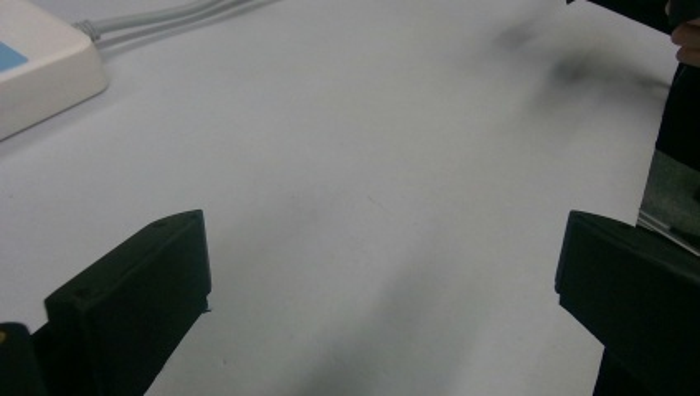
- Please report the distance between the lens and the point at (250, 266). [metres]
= 0.161
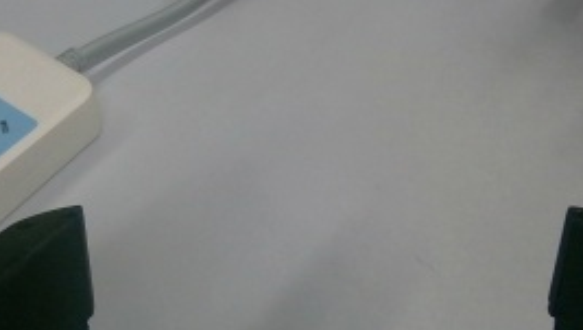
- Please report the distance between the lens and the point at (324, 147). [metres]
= 0.256
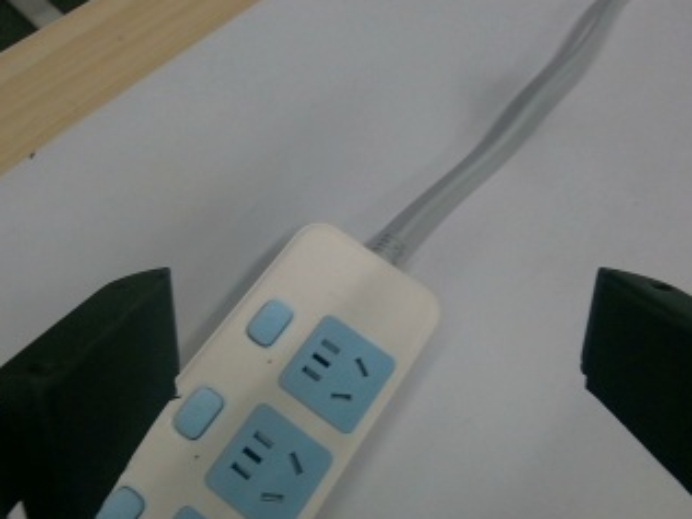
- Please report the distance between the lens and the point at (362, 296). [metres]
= 0.195
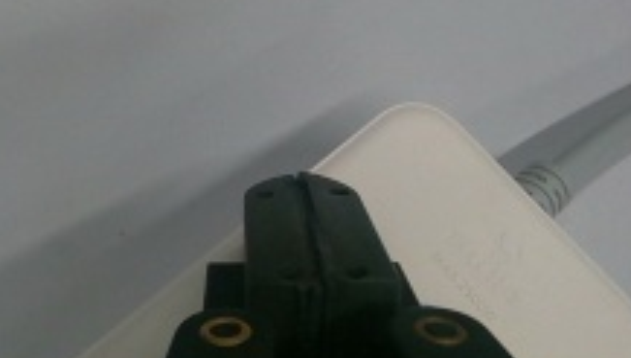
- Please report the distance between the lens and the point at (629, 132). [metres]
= 0.183
